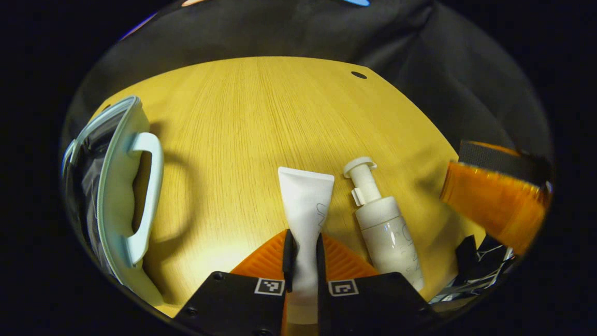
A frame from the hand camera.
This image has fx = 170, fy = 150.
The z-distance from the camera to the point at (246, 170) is 7 in.
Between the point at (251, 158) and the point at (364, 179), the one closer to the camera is the point at (364, 179).
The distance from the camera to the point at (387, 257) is 4 in.
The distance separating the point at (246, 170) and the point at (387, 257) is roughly 7 in.
